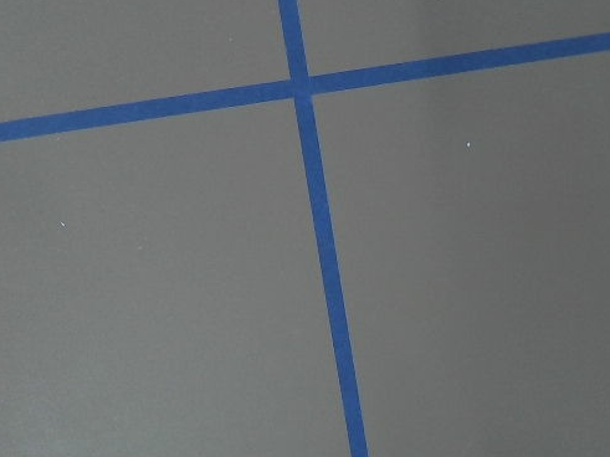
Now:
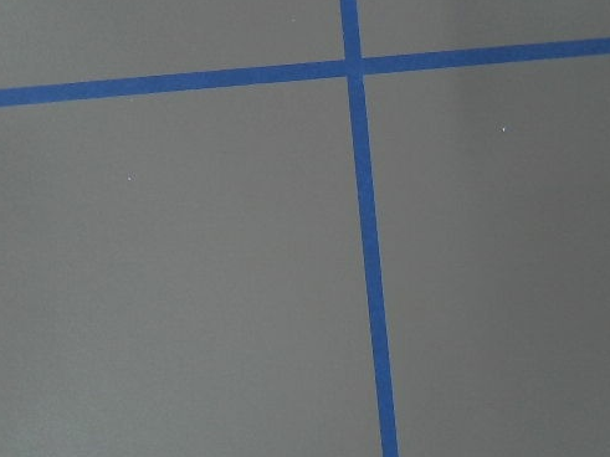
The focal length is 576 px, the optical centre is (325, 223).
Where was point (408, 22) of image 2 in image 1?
[358, 34]
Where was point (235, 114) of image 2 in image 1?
[174, 147]
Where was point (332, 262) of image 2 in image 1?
[291, 300]
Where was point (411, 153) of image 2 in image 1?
[370, 177]
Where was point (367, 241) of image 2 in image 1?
[327, 275]
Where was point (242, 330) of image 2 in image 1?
[199, 379]
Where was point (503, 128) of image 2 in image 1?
[469, 144]
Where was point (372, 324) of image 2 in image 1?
[338, 363]
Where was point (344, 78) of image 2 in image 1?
[291, 100]
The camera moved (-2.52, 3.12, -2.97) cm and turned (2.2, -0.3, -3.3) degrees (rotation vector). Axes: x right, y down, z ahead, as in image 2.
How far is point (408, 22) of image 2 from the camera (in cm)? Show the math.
Same point in image 1: (358, 34)
Lens distortion: small
Without the rotation = (358, 34) rotated by (-2.2, 0.3, 3.3) degrees = (371, 60)
Parallax in y = 60 - 22 = 38 px
Pixels from centre = 60 - 223 = -163 px
Depth = (focal length * move down - pixels from centre * move ahead) / parallax = (576 * 3.12 - (-163) * (-2.97)) / 38 = (1797.12 - 484.11) / 38 = 1313.01 / 38 = 34.6 cm
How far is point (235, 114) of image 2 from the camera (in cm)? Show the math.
Same point in image 1: (174, 147)
Lens distortion: small
Without the rotation = (174, 147) rotated by (-2.2, 0.3, 3.3) degrees = (182, 161)
Parallax in x = 182 - 235 = -53 px
Pixels from centre = 182 - 325 = -143 px
Depth = (focal length * move right - pixels from centre * move ahead) / parallax = (576 * (-2.52) - (-143) * (-2.97)) / (-53) = (-1451.52 - 424.71) / (-53) = -1876.23 / (-53) = 35.4 cm
